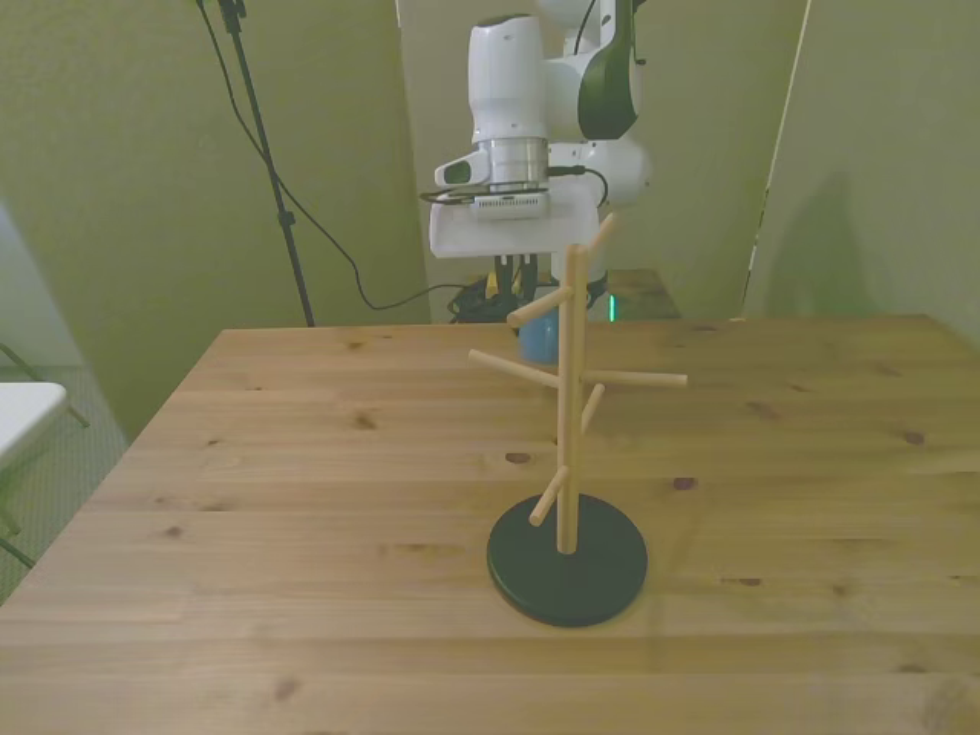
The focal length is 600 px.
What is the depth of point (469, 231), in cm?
69.8
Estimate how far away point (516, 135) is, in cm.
64.4
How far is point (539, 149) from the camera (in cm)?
66.0
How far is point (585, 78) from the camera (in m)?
0.680
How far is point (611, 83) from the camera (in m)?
0.673
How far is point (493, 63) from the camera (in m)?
0.629
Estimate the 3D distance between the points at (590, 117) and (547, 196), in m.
0.107
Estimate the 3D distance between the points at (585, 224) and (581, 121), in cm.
12.3
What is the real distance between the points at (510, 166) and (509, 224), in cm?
6.7
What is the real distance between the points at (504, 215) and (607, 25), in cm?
27.2
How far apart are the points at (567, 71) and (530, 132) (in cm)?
10.6
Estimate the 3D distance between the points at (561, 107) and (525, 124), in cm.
7.7
